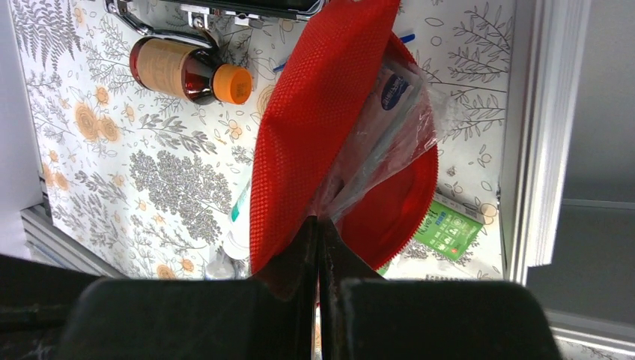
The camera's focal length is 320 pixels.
Question: Where in the image do you see the orange cap, and how far from the camera (in meters)? Format: JSON
Answer: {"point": [233, 84], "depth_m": 0.243}

Question: closest to cam between the pouch at (322, 112) and the spot at (606, 189)? Format: JSON
Answer: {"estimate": "pouch at (322, 112)"}

